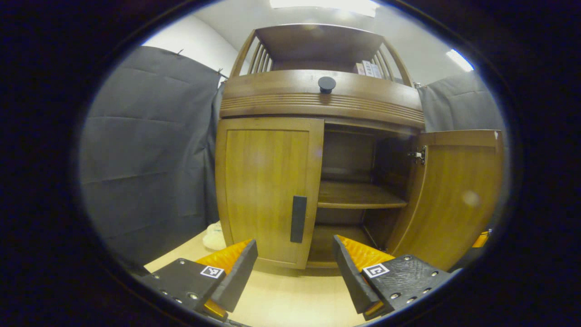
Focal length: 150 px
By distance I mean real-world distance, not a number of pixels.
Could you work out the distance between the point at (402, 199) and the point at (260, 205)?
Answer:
About 0.482 m.
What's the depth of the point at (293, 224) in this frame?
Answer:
About 0.380 m.
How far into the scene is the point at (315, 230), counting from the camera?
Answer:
Roughly 0.684 m from the viewpoint.
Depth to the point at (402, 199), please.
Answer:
The camera is 0.385 m from the point at (402, 199).
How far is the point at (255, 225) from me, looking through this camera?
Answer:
0.408 m from the camera.
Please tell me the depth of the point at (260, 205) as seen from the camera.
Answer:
Estimated at 0.395 m.
